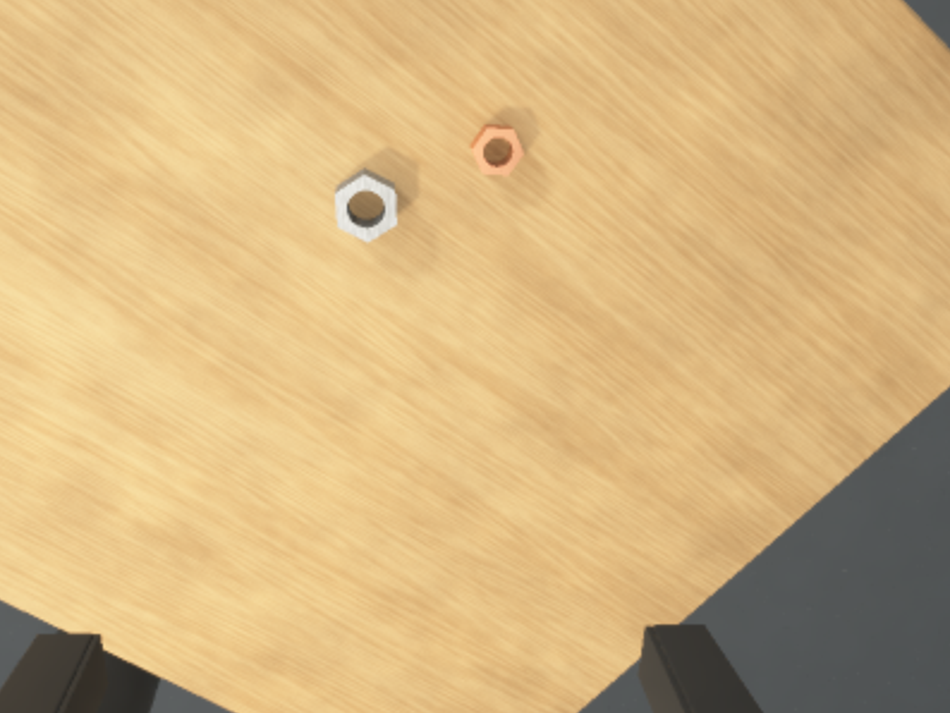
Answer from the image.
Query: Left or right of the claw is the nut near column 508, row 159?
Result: Right
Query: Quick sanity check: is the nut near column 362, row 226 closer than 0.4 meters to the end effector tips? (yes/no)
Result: Yes
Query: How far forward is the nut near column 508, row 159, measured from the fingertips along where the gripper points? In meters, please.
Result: 0.25 meters
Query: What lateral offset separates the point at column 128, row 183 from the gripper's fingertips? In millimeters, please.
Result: Left 107 millimeters
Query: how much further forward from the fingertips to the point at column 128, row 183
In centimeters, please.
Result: 26 centimeters
